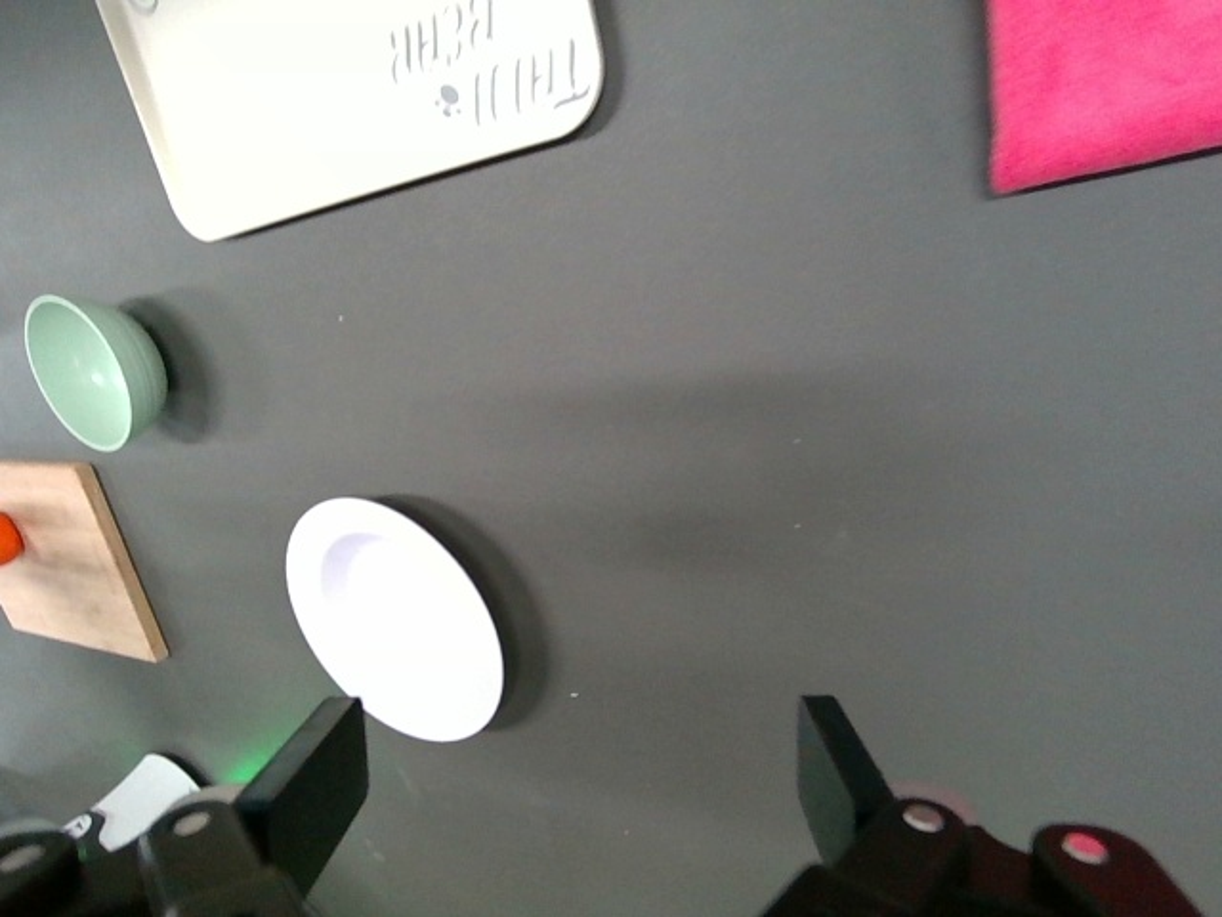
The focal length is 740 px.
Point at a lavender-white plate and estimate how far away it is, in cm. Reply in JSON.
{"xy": [398, 618], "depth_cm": 62.0}
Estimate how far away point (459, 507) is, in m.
0.553
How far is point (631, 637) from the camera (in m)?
0.523
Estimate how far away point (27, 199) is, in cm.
65.9
